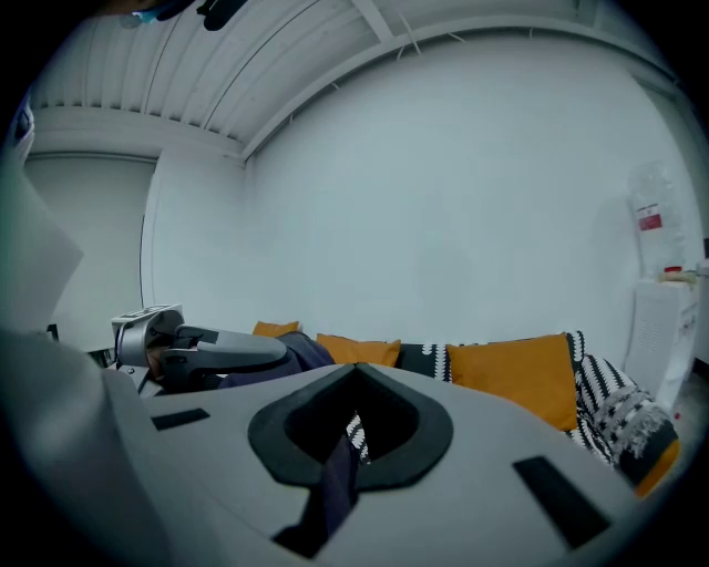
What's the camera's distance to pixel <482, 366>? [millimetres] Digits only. 547
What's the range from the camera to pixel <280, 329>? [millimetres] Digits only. 1300
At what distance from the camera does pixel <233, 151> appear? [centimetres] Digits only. 155.1
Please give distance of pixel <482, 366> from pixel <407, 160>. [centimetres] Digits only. 111.6
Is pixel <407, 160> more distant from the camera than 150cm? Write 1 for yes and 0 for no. 0
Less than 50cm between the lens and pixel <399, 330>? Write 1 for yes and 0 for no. 0
